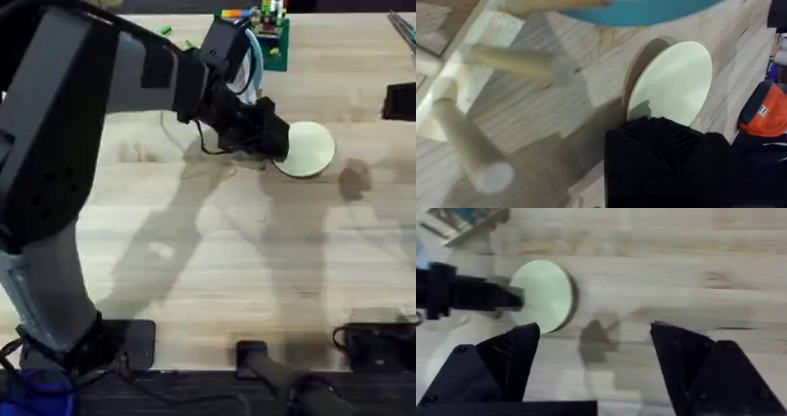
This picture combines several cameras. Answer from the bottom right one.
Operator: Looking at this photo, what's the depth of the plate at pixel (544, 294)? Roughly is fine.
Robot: 39cm
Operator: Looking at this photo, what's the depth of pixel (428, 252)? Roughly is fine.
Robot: 42cm
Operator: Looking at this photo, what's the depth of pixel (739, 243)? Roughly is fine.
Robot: 37cm
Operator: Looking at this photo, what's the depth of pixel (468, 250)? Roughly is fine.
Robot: 41cm
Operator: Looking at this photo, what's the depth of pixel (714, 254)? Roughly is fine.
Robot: 38cm
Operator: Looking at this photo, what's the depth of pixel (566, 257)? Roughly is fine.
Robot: 40cm
